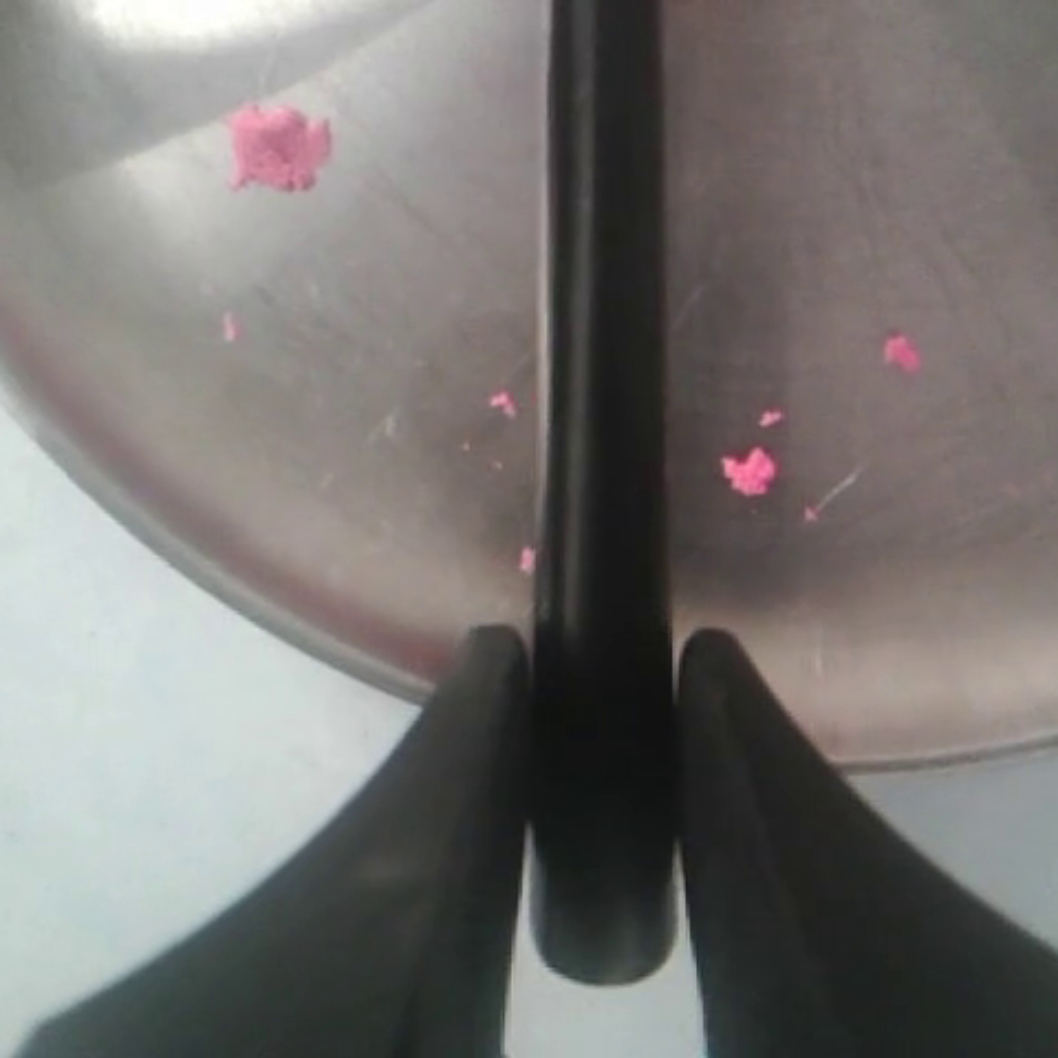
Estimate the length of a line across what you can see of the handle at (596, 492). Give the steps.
Physical span ≈ 1.4 cm
Edge pixels: (545, 492), (664, 492)
Span in the image = 664 − 545 = 119 px
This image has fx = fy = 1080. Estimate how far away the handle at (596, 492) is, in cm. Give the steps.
Distance from the camera = focal length × physical span ÷ span in the image = 1080 × 1.4 ÷ 119 = 12.7 cm
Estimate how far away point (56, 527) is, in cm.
16.3
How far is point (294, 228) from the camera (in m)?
0.141
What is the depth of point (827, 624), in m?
0.142
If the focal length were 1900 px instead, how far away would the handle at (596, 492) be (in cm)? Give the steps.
Distance from the camera = focal length × physical span ÷ span in the image = 1900 × 1.4 ÷ 119 = 22.4 cm
